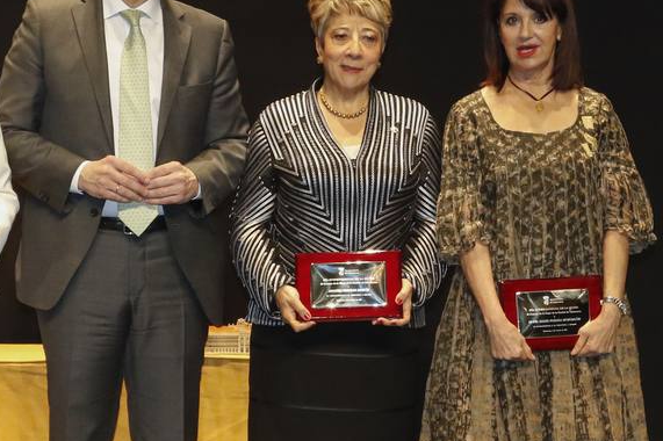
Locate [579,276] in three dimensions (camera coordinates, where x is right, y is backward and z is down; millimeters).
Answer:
(562, -3980, 128)

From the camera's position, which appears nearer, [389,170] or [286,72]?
[389,170]

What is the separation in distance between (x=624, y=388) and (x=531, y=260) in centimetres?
37

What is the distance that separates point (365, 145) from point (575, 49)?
0.56 m

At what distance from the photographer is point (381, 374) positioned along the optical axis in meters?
3.96

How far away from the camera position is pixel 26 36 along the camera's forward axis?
4.02 metres

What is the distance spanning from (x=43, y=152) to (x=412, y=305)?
0.91m

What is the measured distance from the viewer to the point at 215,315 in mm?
4054

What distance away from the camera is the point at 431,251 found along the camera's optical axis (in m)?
4.07

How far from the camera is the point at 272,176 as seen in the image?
4.03 metres

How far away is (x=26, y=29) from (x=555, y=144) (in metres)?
1.25

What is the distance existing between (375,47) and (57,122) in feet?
2.46

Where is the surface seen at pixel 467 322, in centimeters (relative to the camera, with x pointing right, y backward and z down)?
(31, -404, 23)

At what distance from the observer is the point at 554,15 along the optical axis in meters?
4.07

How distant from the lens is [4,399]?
4389 mm

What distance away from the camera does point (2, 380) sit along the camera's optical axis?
173 inches

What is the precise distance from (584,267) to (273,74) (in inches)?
58.6

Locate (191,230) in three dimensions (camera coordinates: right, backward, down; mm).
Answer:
(-322, -3994, 23)

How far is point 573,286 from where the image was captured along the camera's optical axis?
13.0 feet

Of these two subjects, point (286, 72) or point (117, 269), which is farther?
point (286, 72)
